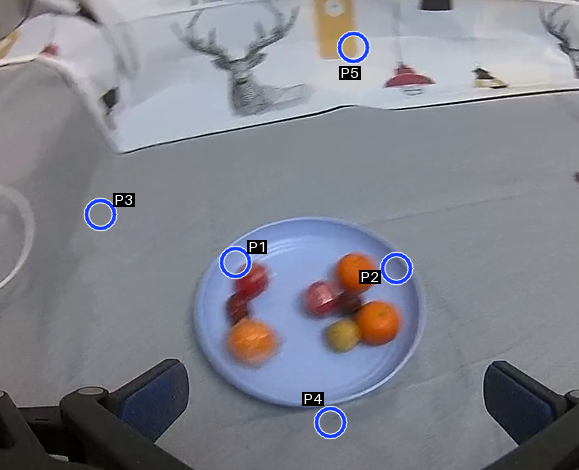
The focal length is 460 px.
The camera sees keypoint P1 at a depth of 0.44m.
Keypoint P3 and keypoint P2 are 0.33m apart.
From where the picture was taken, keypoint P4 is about 0.34m away.
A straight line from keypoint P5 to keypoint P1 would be 0.43m long.
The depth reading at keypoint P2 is 0.42m.
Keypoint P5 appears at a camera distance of 0.68m.
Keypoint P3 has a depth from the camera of 0.49m.
